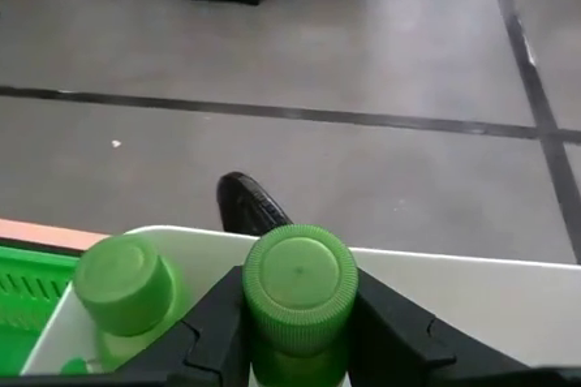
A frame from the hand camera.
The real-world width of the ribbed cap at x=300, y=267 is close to 2.1 cm.
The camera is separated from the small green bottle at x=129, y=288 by 10.3 cm.
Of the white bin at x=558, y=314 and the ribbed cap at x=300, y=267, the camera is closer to the ribbed cap.
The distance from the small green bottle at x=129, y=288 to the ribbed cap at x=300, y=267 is 4.6 cm.
